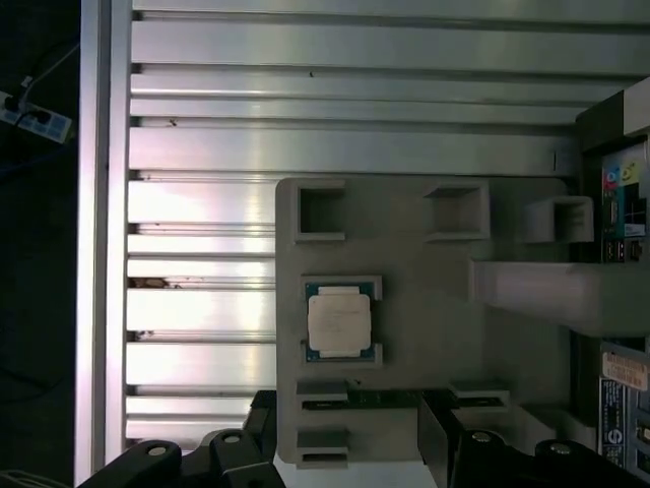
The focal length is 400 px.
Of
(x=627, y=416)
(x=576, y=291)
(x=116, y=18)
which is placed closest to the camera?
(x=576, y=291)

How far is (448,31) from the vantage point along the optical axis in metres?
0.30

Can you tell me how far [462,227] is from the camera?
0.934 feet

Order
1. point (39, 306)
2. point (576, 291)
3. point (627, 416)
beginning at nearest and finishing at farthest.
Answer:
point (576, 291), point (627, 416), point (39, 306)

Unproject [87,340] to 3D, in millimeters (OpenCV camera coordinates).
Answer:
(-171, 65, 289)

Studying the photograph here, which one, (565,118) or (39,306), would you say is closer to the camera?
(565,118)

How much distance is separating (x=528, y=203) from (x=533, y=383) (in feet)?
0.43

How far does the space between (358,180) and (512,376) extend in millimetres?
183

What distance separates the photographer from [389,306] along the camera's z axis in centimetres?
29.0

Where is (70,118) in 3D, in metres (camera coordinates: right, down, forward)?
(-0.669, -0.348, 1.054)

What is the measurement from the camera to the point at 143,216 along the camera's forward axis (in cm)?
29.4

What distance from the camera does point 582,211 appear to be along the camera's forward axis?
10.18 inches

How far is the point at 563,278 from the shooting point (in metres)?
0.17

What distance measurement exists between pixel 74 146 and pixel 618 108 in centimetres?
117.9

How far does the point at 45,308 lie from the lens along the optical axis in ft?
3.47

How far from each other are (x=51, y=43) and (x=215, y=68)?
1086mm

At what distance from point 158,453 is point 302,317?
0.614 ft

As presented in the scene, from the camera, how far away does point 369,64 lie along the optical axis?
298 millimetres

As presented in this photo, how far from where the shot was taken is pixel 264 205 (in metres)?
0.29

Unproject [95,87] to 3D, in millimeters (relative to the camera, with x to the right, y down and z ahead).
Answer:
(-167, -119, 292)

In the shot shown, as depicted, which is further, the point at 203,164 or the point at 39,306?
the point at 39,306

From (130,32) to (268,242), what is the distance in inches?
7.32

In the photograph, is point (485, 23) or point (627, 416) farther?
point (485, 23)
